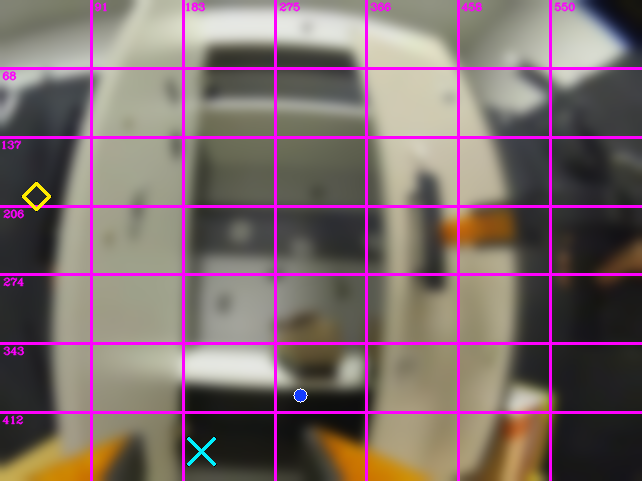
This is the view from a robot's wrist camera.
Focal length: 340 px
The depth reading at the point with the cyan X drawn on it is 0.50 meters.
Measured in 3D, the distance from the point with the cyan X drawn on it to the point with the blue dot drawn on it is 0.26 meters.
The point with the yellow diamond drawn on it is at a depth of 0.73 meters.
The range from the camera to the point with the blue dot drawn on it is 0.68 meters.
